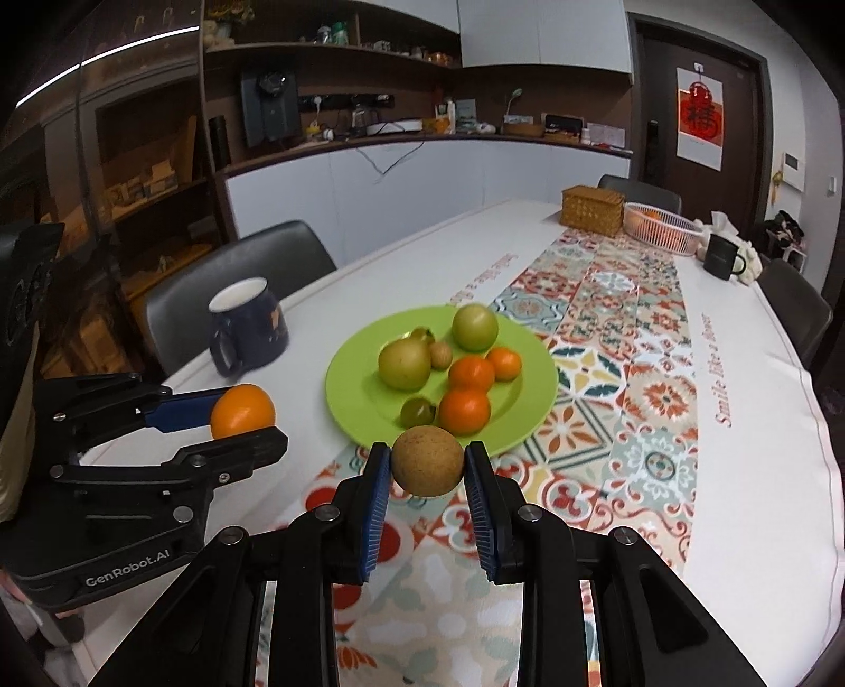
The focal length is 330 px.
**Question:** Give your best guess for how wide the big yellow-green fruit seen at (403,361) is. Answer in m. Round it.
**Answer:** 0.05 m

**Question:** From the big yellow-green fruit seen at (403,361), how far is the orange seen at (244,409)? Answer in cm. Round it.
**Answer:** 16 cm

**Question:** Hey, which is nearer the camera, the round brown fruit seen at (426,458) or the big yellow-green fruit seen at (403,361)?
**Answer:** the round brown fruit

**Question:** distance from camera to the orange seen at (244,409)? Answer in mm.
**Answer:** 128 mm

